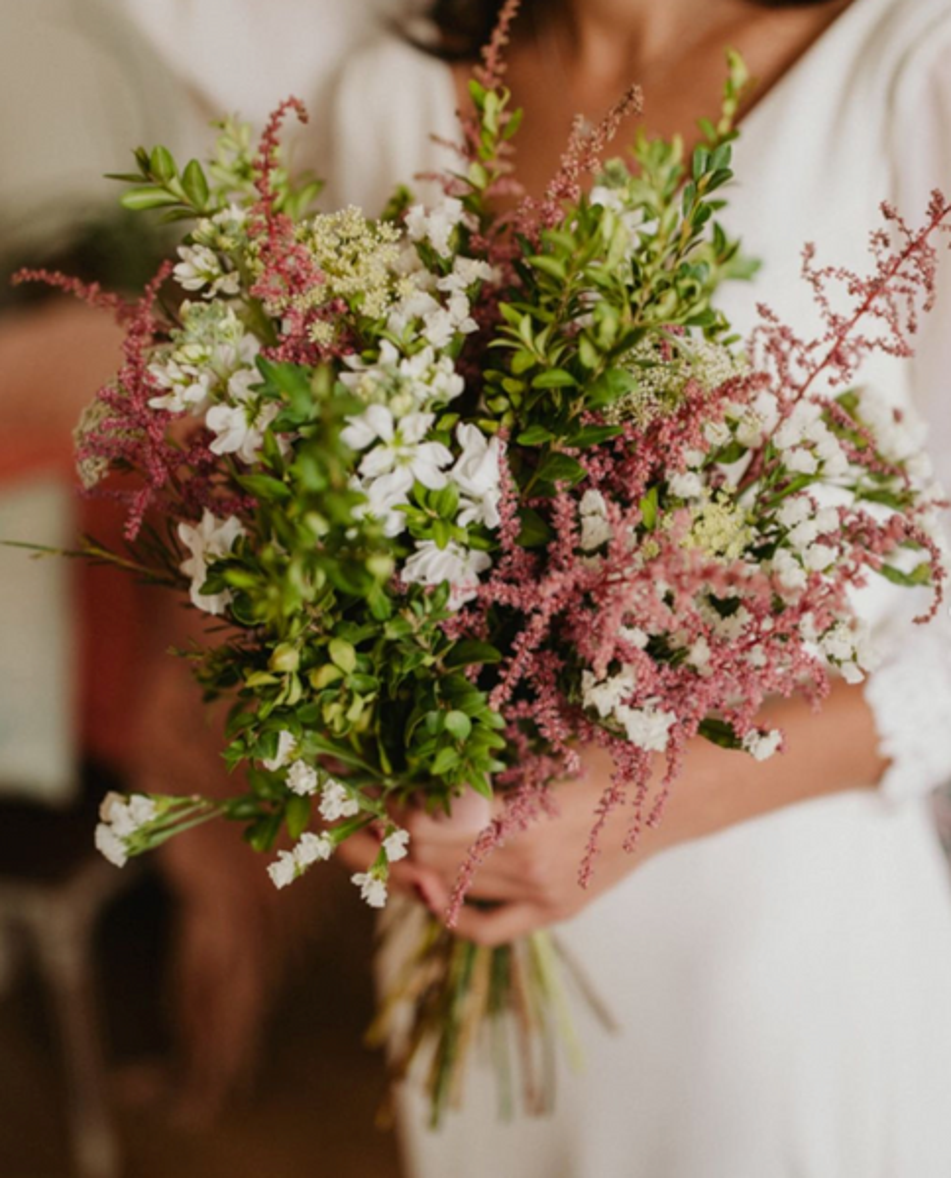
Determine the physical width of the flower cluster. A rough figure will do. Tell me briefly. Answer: 0.36 meters, roughly.
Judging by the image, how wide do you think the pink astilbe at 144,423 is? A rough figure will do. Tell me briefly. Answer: Maybe 0.05 meters.
